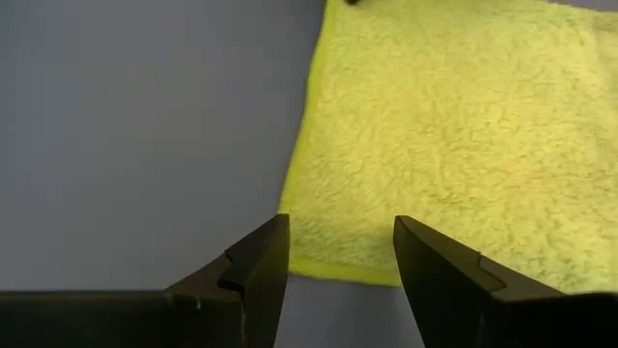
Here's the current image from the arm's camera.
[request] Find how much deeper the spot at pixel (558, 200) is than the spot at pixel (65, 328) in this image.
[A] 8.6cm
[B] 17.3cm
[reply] [A] 8.6cm
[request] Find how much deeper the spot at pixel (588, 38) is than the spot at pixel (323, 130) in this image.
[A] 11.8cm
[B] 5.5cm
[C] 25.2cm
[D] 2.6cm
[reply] [D] 2.6cm
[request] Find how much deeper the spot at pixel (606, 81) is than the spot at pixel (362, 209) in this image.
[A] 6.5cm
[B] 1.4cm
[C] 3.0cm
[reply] [C] 3.0cm
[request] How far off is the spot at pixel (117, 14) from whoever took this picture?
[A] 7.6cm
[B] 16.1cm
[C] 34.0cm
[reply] [B] 16.1cm
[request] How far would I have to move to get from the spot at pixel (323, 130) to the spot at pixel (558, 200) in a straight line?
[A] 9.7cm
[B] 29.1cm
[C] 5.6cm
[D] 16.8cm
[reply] [A] 9.7cm
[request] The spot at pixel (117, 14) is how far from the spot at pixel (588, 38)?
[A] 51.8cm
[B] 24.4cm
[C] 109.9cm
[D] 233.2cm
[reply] [B] 24.4cm
